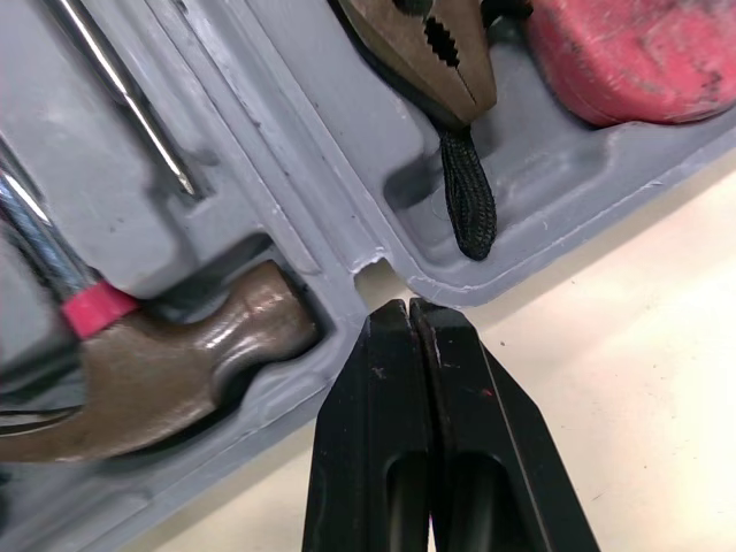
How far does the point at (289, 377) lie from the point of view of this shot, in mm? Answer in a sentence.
Measured from the camera, the point at (289, 377) is 99 mm away.
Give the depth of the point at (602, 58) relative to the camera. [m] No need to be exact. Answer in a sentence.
The range from the camera to the point at (602, 58) is 0.09 m.
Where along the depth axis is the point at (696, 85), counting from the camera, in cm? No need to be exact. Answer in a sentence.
From where the picture was taken, the point at (696, 85) is about 9 cm away.
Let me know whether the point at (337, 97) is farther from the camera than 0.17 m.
no
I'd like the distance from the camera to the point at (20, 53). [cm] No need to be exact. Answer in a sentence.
Seen from the camera, the point at (20, 53) lies at a depth of 9 cm.
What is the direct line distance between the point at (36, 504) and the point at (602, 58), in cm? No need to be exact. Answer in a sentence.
The estimated distance from the point at (602, 58) to the point at (36, 504) is 17 cm.
